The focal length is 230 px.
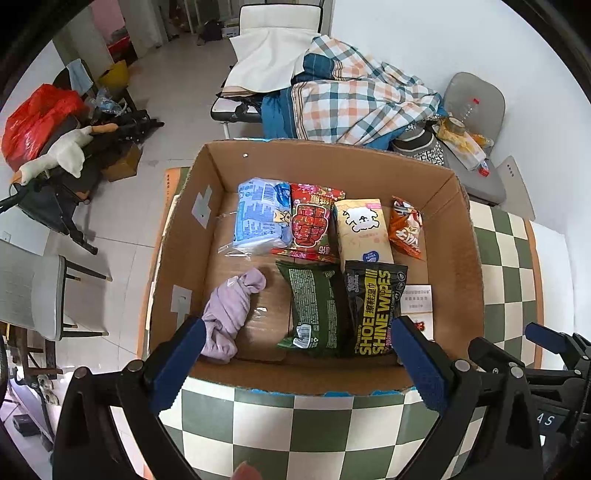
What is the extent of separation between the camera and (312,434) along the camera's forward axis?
23.0 cm

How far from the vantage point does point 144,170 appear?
3.899 feet

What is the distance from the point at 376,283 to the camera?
0.813 ft

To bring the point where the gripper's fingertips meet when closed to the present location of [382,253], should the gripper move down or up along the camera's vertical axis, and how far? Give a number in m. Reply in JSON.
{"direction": "up", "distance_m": 0.032}

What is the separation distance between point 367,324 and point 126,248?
4.311ft

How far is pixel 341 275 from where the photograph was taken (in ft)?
0.893

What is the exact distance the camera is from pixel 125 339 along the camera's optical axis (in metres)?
0.880

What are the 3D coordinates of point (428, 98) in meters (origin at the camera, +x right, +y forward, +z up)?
(0.524, 0.639, 0.614)

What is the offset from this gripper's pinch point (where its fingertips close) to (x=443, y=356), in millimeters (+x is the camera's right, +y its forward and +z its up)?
(59, -61, -7)

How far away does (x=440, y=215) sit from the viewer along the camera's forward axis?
0.890 ft

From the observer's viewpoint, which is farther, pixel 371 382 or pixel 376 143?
pixel 376 143

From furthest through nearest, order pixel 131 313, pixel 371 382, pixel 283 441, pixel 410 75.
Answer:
1. pixel 131 313
2. pixel 410 75
3. pixel 283 441
4. pixel 371 382

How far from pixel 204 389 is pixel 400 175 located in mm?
381

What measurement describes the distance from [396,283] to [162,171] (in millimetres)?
1443

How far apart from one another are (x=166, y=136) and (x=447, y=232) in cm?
173.4

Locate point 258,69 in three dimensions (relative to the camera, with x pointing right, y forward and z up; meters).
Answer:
(-0.168, 0.742, 0.791)

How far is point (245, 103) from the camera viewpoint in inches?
30.83

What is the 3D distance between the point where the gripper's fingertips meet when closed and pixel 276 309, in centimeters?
15.1

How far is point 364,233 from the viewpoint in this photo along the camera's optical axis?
0.853 feet

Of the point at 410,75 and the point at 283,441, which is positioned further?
the point at 410,75

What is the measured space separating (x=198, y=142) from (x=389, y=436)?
1.615 m

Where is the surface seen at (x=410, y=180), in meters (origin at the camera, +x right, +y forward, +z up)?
(0.151, 0.266, 0.095)

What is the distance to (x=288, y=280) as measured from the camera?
25.6 cm

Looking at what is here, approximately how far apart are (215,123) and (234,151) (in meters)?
1.402

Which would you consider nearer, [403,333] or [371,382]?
[403,333]

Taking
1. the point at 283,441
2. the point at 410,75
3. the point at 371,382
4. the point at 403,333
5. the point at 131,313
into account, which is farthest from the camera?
the point at 131,313

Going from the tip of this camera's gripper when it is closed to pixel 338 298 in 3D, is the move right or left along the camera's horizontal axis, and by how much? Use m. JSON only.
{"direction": "right", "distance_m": 0.049}
